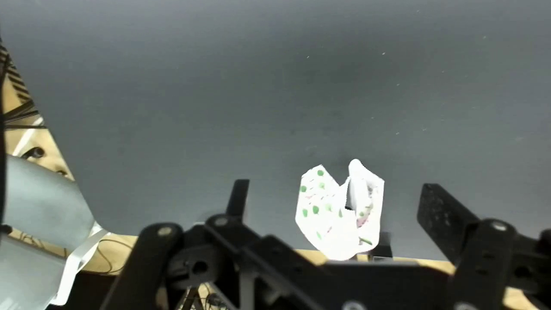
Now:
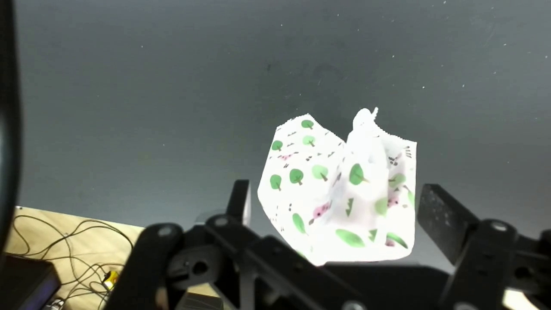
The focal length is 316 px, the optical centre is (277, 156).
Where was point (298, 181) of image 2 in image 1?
[317, 213]
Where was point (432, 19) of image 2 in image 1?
[394, 93]
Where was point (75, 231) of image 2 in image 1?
hidden
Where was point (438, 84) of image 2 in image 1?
[407, 130]
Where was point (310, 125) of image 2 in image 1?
[322, 174]
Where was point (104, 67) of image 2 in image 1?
[187, 143]
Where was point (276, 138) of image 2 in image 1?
[302, 184]
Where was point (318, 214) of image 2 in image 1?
[328, 232]
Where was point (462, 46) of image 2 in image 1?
[418, 106]
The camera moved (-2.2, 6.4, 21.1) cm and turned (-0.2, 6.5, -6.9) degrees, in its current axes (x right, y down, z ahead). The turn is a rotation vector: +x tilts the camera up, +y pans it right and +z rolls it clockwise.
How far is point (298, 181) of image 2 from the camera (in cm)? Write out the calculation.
Same point in image 1: (317, 213)
Lens distortion: small
Corrected for the turn = (317, 213) rotated by (0.2, -6.5, 6.9) degrees = (274, 214)
Disparity in y = 214 - 181 = 33 px
Pixels from centre = 214 - 156 = 58 px
Depth = (focal length * move down - pixels from centre * move ahead) / disparity = (316 * 6.4 - 58 * 21.1) / 33 = (2022.4 - 1223.8) / 33 = 798.6 / 33 = 24.2 cm
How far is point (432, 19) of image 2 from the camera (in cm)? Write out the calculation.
Same point in image 1: (394, 93)
Lens distortion: small
Corrected for the turn = (394, 93) rotated by (0.2, -6.5, 6.9) degrees = (361, 106)
Disparity in y = 106 - 19 = 87 px
Pixels from centre = 106 - 156 = -50 px
Depth = (focal length * move down - pixels from centre * move ahead) / disparity = (316 * 6.4 - (-50) * 21.1) / 87 = (2022.4 - (-1055)) / 87 = 3077.4 / 87 = 35.4 cm
